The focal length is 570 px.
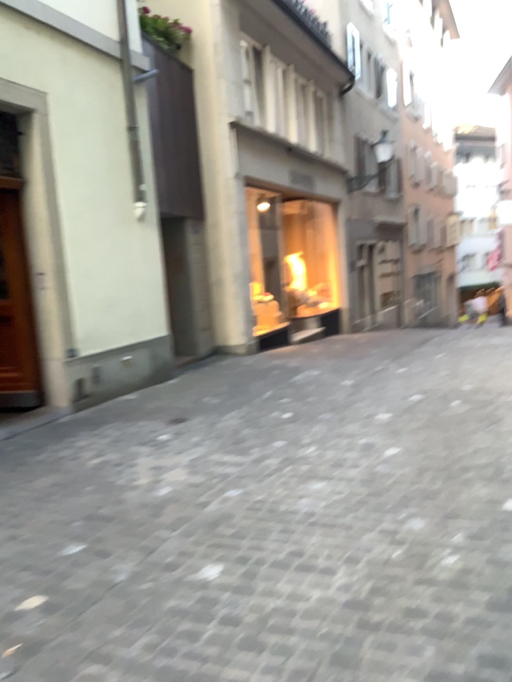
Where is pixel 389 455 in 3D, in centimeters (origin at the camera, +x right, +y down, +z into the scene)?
(92, 84, 391)

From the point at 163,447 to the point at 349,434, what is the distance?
4.80 ft

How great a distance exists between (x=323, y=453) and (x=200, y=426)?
4.26 ft

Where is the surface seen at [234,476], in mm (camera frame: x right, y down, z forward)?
(-130, 929, 3701)

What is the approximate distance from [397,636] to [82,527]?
1.76m

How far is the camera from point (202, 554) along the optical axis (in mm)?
2699

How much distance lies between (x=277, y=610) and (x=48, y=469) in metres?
2.31

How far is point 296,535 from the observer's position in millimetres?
2812

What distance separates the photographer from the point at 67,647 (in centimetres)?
210

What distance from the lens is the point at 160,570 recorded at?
8.45ft

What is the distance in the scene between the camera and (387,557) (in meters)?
2.53

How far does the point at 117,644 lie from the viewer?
6.86 feet

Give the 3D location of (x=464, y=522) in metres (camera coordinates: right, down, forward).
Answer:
(1.03, 0.93, 2.81)

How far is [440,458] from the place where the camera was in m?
3.77

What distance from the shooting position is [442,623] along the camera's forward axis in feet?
6.71

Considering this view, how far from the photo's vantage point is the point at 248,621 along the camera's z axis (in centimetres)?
216
